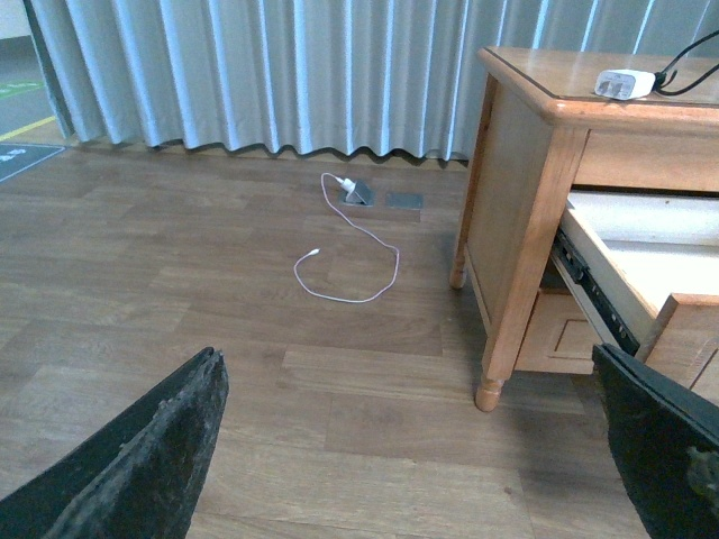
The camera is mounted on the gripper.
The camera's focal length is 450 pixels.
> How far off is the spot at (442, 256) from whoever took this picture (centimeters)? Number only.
122.3
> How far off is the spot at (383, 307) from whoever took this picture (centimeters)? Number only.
102.3
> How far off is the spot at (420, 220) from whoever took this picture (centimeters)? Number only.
140.8
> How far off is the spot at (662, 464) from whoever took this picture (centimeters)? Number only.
7.7
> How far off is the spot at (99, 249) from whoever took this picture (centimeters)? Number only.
120.6
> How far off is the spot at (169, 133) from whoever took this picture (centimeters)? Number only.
186.7
